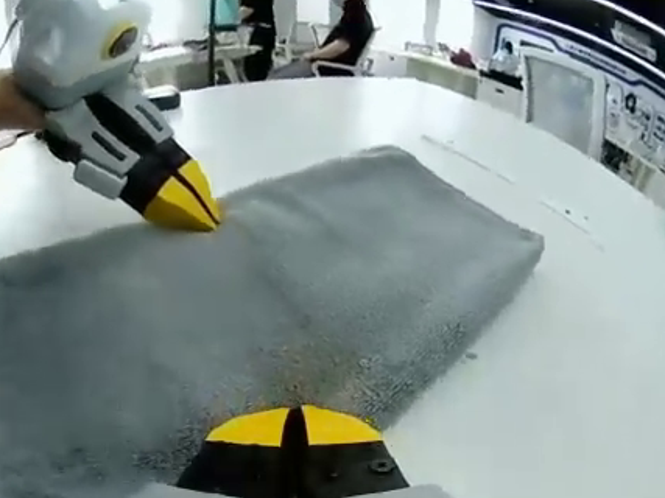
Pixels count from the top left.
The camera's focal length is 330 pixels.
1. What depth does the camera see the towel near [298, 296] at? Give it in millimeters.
Approx. 164 mm.
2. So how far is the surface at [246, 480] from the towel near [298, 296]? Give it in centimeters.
Approx. 10.6 cm.
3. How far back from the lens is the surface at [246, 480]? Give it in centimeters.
Approx. 6.2 cm.
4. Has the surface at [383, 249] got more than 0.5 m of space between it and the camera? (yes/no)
No.
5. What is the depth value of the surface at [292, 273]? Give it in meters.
Approx. 0.175 m.
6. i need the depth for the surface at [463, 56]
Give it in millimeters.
Approx. 3126 mm.
